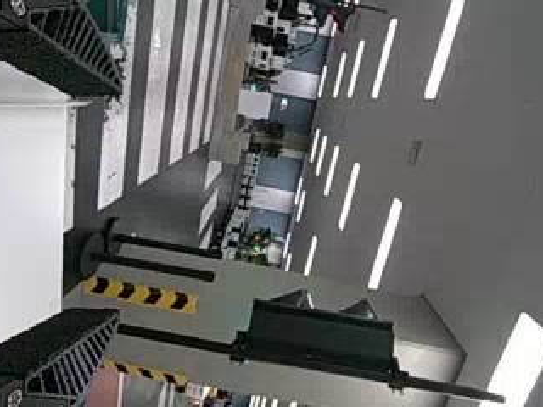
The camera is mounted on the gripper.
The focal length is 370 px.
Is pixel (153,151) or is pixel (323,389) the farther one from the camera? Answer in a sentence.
Ranking pixel (153,151) and pixel (323,389) by depth, the farther comes out as pixel (153,151).
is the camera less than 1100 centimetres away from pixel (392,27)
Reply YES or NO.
YES
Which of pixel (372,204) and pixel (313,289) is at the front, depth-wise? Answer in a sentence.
When pixel (372,204) and pixel (313,289) are compared by distance to the camera, the closer is pixel (313,289).
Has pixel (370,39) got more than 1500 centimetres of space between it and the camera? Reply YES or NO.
NO
